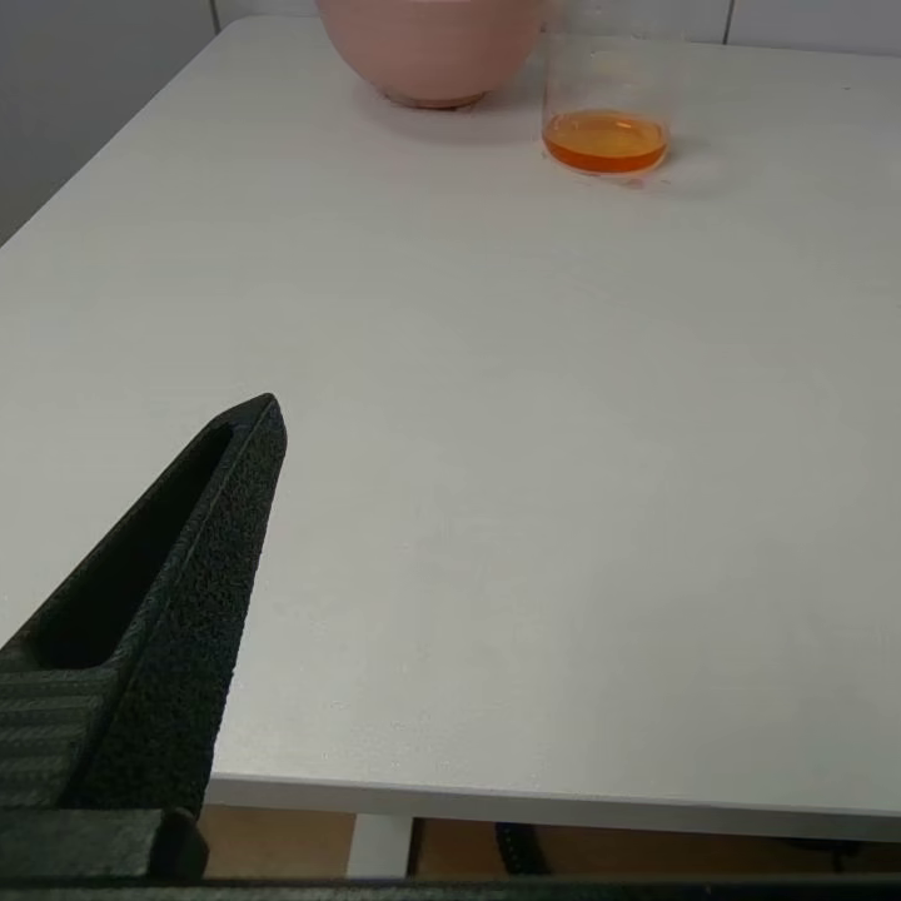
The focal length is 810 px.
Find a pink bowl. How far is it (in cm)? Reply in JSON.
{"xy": [436, 51], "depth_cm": 45.8}
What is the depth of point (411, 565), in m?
0.26
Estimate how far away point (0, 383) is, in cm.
31.4
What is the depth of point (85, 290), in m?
0.36
